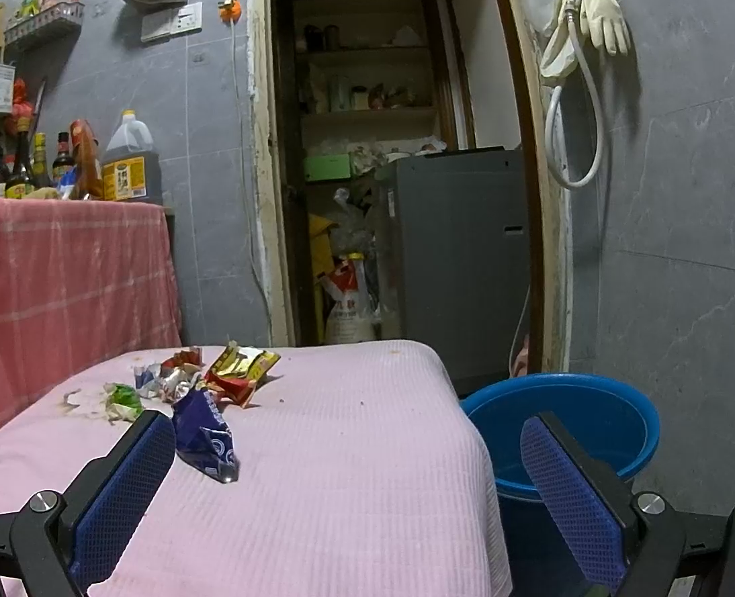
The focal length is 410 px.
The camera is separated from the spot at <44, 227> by 41.4 cm.
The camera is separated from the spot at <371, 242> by 194.1 cm.
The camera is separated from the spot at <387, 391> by 37.4 cm.
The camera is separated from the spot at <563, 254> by 97.0 cm.
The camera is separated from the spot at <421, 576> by 18.0 cm.
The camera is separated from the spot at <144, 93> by 82.6 cm.
